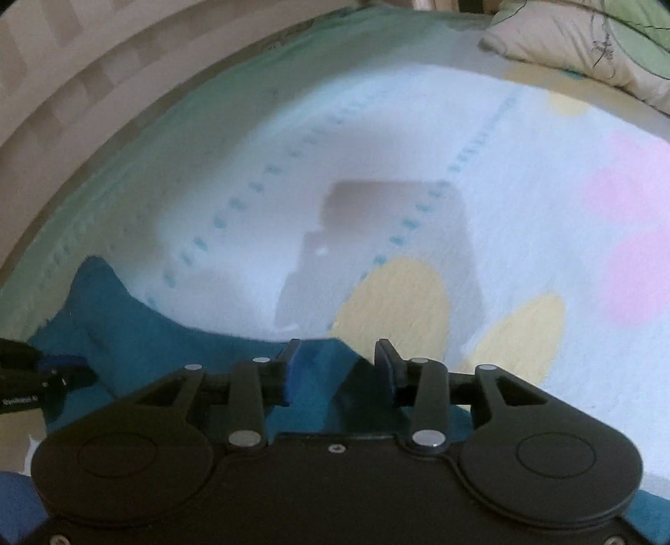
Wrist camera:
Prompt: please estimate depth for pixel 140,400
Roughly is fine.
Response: 7 cm

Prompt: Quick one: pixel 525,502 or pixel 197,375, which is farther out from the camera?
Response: pixel 197,375

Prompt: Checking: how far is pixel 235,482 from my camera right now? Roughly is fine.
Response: 4 cm

